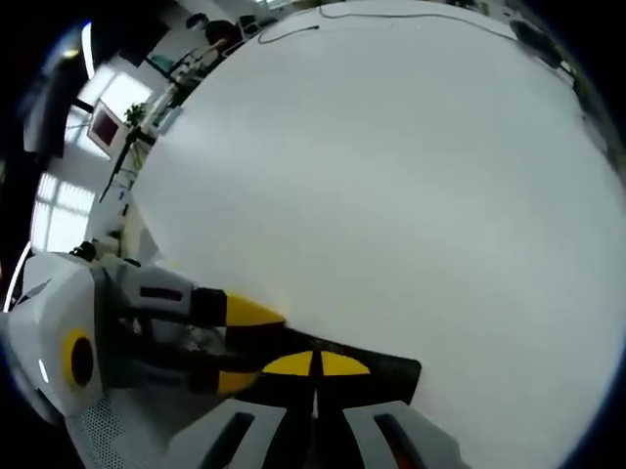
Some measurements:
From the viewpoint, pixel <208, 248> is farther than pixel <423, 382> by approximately 0.106 meters.
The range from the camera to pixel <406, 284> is 0.126 meters.
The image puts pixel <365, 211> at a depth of 0.148 meters.
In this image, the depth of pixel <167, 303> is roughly 0.100 meters.
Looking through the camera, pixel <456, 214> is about 0.119 meters away.
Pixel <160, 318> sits 0.101 meters from the camera.
